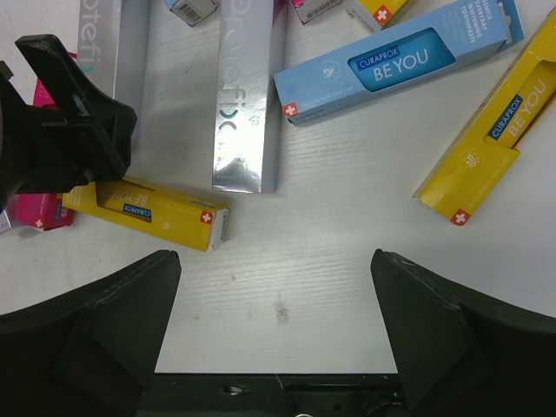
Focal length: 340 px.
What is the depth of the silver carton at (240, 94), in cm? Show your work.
Physical span: about 4.7 cm
Endpoints: (217, 94), (276, 96)
Apparent span = sqrt((276 - 217)^2 + (96 - 94)^2) = 59 px
Distance from the camera = focal length * physical span / apparent span = 340 * 4.7 / 59 = 27.1 cm
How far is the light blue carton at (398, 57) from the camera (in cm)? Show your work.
Physical span: about 4.3 cm
Endpoints: (388, 29), (409, 85)
Apparent span = sqrt((409 - 388)^2 + (85 - 29)^2) = 60 px
Distance from the camera = focal length * physical span / apparent span = 340 * 4.3 / 60 = 24.4 cm
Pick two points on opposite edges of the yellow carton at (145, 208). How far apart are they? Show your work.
Physical span: about 4.5 cm
Endpoints: (139, 230), (153, 184)
Apparent span = sqrt((153 - 139)^2 + (230 - 184)^2) = 48 px
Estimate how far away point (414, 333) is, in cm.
10.6
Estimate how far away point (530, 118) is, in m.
0.231
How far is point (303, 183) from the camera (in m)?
0.296
